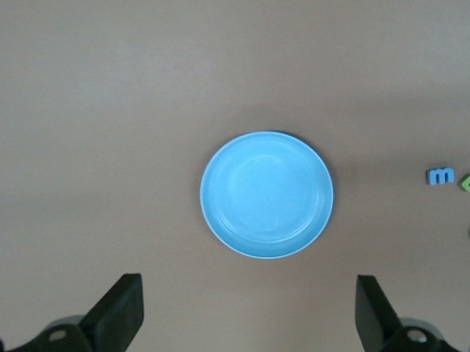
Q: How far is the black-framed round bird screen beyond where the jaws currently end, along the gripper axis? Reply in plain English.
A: I don't see the black-framed round bird screen anywhere in the frame.
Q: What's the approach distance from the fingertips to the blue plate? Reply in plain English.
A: The forward offset of the blue plate from the gripper's fingertips along the approach axis is 39.8 cm.
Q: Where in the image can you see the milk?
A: I can't see the milk here.
